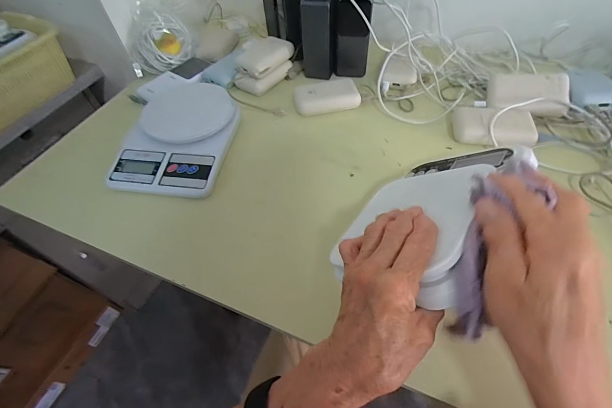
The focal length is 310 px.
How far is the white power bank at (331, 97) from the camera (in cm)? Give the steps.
Edge pixels: (294, 102), (358, 91)
Physical span ≈ 10.9 cm
Span in pixels = √((358 - 294)² + (102 - 91)²) = 65 px
Distance = focal length · physical span / span in pixels = 310 · 10.9 / 65 = 52.0 cm
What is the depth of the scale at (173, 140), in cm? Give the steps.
Edge pixels: (201, 82), (155, 194)
Physical span ≈ 18.8 cm
Span in pixels = √((201 - 155)² + (194 - 82)²) = 121 px
Distance = focal length · physical span / span in pixels = 310 · 18.8 / 121 = 48.2 cm
